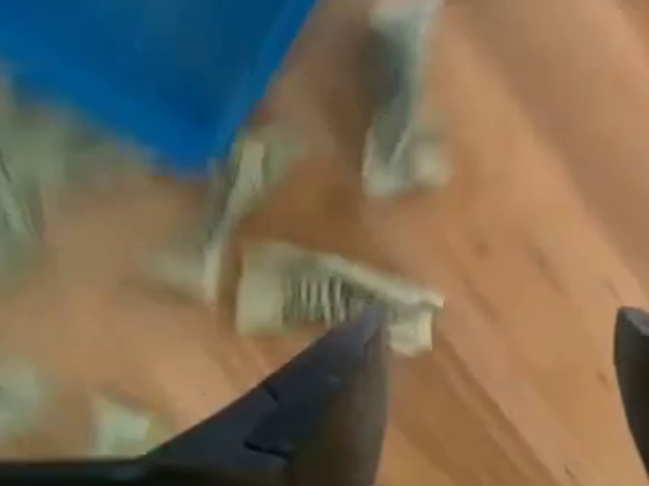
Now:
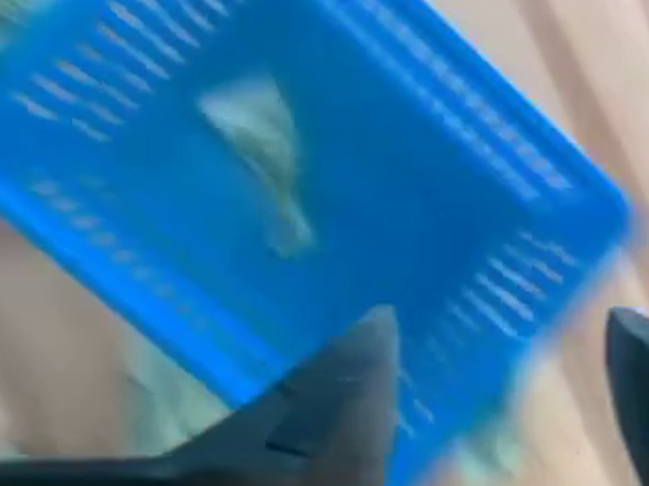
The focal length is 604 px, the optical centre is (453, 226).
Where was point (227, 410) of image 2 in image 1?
[100, 167]
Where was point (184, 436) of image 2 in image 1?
[54, 205]
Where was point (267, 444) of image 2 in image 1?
on the gripper
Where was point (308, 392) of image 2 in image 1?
on the gripper
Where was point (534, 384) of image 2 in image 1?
[479, 96]
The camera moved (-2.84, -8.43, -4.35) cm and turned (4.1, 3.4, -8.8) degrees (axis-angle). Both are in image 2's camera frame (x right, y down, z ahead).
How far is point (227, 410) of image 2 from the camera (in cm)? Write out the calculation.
In image 1: (100, 167)
Lens distortion: small
Corrected for the turn = (100, 167) rotated by (-4.1, -3.4, 8.8) degrees = (64, 151)
Disparity in y = 151 - 410 = -259 px
Pixels from centre = 151 - 226 = -75 px
Depth = (focal length · move down - pixels from centre · move ahead) / disparity = (604 · (-8.43) - (-75) · (-4.35)) / (-259) = (-5091.72 - 326.25) / (-259) = -5417.97 / (-259) = 20.9 cm
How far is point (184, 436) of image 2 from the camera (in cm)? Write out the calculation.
In image 1: (54, 205)
Lens distortion: small
Corrected for the turn = (54, 205) rotated by (-4.1, -3.4, 8.8) degrees = (7, 182)
Disparity in y = 182 - 436 = -254 px
Pixels from centre = 182 - 226 = -44 px
Depth = (focal length · move down - pixels from centre · move ahead) / disparity = (604 · (-8.43) - (-44) · (-4.35)) / (-254) = (-5091.72 - 191.4) / (-254) = -5283.12 / (-254) = 20.8 cm
